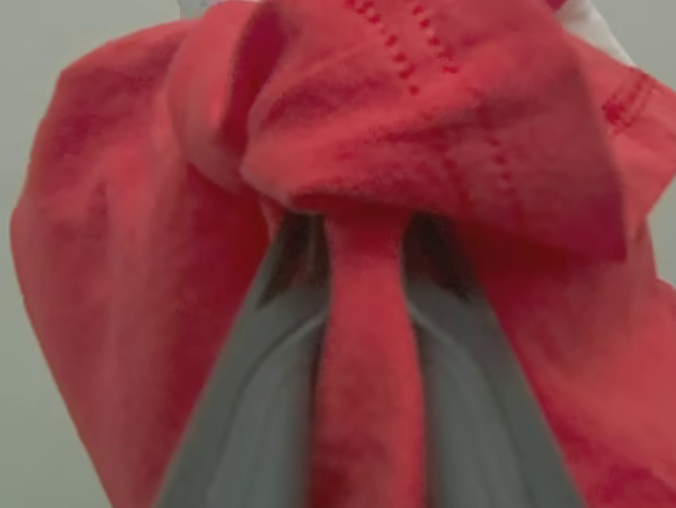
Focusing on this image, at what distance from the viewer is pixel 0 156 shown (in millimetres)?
446

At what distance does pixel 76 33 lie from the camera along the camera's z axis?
44.4cm

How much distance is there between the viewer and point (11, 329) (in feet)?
1.567

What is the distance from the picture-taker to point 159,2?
45.9cm
